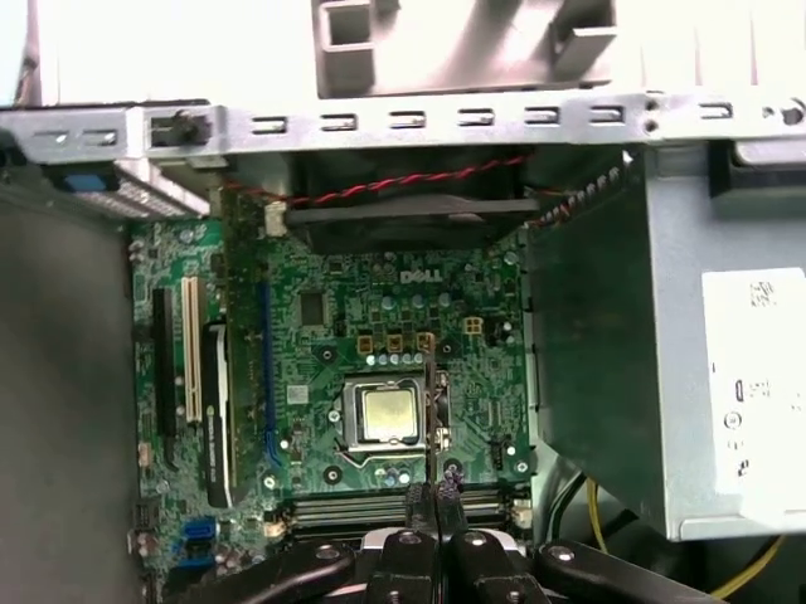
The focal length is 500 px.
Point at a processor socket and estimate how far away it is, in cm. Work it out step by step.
Location: (382, 403)
Endpoints: (384, 374), (384, 452)
Size in pixels = 452 − 374 = 78 px
True size ≈ 4.8 cm
Depth = focal length × true size ÷ size in pixels = 500 × 4.8 ÷ 78 = 30.8 cm
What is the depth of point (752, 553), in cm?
27.0
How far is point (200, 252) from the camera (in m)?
0.312
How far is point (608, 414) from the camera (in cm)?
21.8
